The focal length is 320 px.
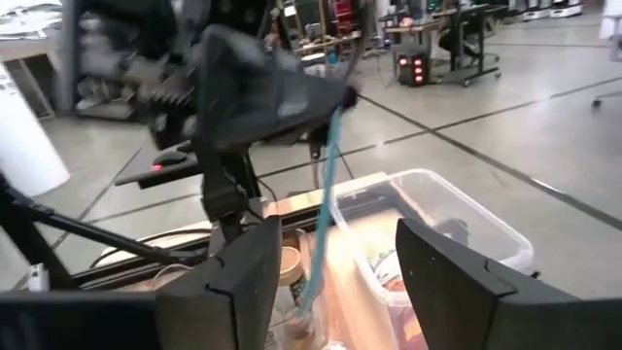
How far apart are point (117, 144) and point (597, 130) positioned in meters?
5.782

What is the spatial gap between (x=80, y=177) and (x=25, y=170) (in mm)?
526

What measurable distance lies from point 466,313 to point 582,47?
662.3cm

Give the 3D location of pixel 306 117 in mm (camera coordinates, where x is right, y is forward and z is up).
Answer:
(-2, 161, 30)

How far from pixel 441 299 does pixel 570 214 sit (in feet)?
7.436

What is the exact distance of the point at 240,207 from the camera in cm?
64.5

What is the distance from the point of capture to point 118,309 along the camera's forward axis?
1.39 inches

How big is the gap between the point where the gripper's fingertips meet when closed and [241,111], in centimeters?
9.6

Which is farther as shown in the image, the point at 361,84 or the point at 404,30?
the point at 361,84

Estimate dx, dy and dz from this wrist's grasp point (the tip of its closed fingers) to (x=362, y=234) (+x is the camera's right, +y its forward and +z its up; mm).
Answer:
(96, 557, -104)

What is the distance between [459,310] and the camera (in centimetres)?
6.9

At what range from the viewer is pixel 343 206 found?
541 mm

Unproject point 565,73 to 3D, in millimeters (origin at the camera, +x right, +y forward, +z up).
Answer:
(3238, 3991, 1317)

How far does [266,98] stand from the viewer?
0.165 metres

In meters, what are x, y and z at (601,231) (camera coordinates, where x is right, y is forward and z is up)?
(1.515, 1.637, -0.289)

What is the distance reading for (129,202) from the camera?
318.1 cm

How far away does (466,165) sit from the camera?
2520mm

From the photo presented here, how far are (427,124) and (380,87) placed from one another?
1.930m

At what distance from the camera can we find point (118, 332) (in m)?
0.036

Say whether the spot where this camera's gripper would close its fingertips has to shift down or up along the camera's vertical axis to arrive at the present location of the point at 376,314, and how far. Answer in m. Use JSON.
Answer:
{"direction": "down", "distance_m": 0.193}

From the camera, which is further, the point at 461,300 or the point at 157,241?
the point at 157,241

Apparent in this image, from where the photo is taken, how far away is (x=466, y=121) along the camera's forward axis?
10.879 ft

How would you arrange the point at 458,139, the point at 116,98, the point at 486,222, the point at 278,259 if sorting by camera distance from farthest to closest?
the point at 458,139
the point at 486,222
the point at 116,98
the point at 278,259

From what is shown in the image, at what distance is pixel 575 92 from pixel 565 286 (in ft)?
9.861

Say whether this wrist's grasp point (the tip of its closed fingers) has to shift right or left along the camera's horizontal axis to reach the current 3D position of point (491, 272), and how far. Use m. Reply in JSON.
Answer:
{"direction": "right", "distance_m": 0.028}

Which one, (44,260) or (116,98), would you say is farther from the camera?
(44,260)

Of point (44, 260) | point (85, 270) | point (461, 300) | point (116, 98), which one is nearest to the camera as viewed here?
point (461, 300)
